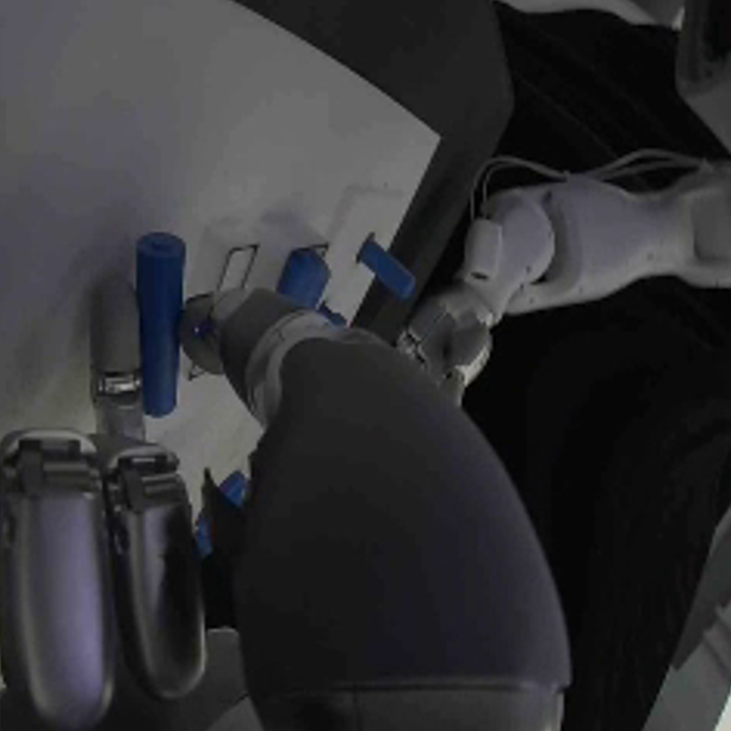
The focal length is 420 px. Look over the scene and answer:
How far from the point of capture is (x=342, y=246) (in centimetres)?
30.3

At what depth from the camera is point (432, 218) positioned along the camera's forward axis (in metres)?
0.55

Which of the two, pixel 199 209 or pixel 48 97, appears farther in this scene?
pixel 199 209

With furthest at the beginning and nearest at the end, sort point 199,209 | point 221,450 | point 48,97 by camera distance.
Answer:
point 221,450 → point 199,209 → point 48,97

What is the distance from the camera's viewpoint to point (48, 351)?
0.11m

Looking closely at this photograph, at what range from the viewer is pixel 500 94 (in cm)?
56.0

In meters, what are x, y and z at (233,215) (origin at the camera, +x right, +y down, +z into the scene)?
(-0.055, -0.053, 0.171)

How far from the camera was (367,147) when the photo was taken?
256mm

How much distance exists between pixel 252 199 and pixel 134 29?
0.305 feet

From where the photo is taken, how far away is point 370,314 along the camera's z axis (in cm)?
53.1

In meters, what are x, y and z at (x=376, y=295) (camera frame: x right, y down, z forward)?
(0.014, -0.067, 0.512)

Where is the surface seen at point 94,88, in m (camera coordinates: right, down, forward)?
(-0.065, -0.061, 0.084)

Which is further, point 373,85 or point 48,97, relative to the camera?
point 373,85

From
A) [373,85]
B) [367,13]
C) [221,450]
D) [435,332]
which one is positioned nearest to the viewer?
[367,13]

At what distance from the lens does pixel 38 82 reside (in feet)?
0.22

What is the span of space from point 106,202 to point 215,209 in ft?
0.18

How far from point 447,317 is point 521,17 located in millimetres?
1249

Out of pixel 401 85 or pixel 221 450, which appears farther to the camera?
pixel 221 450

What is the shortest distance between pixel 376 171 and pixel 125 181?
206mm

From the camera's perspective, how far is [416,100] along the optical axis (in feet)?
0.96

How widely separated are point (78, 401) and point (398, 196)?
0.30 meters

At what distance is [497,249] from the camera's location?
0.47m

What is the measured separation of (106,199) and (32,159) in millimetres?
30
